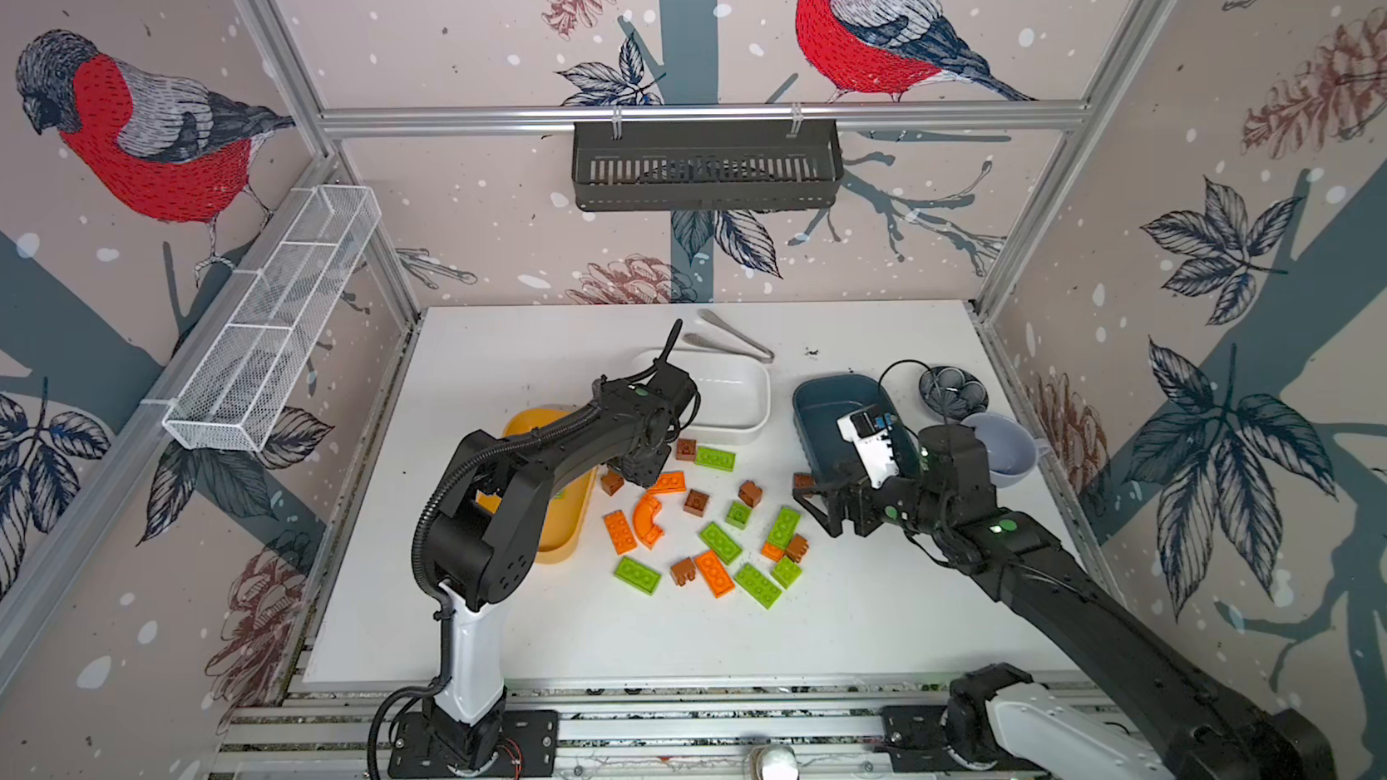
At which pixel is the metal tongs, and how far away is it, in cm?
(723, 335), 121.4 cm
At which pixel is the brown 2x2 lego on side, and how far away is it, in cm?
(748, 493), 95.1 cm
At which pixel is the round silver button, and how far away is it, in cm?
(776, 767), 63.5 cm
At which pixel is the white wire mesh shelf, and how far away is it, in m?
(270, 316), 0.806 m
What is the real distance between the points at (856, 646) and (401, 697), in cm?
58.0
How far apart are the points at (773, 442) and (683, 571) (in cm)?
28.3
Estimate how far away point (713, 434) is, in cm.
100.5
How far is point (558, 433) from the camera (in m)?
0.595
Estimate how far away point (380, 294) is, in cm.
121.5
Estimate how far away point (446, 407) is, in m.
1.095
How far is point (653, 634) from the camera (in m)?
0.866
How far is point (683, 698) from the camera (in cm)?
79.9
